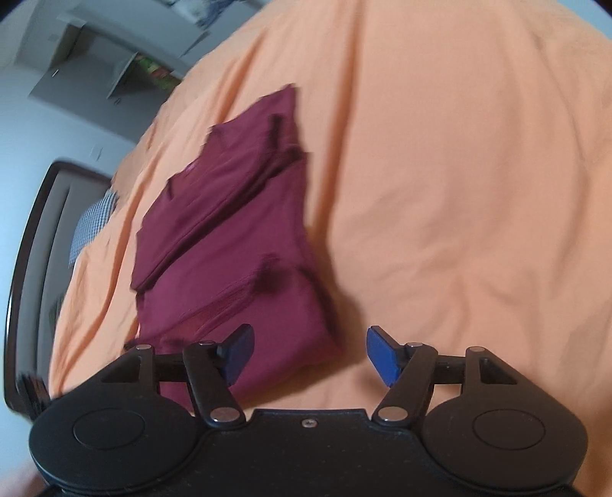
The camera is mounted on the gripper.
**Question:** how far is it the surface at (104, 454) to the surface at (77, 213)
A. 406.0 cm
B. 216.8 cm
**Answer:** B

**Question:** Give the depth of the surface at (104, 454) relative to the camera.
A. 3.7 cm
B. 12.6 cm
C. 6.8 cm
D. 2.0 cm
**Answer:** A

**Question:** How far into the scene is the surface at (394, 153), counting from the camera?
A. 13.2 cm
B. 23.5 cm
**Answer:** B

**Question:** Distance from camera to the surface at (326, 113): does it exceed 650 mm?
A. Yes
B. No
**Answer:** B

